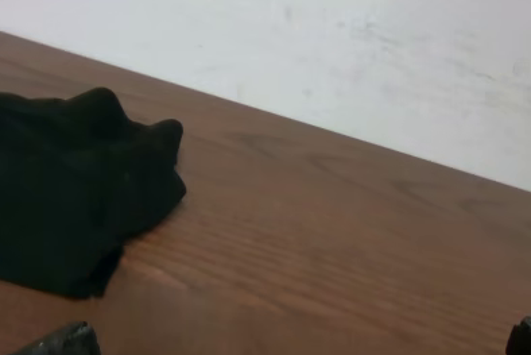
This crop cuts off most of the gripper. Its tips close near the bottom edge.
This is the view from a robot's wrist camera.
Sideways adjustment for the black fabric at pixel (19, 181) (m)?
0.187 meters left.

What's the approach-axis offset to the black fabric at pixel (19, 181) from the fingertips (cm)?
Approx. 18.6 centimeters.

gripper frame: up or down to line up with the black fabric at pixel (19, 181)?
Down.

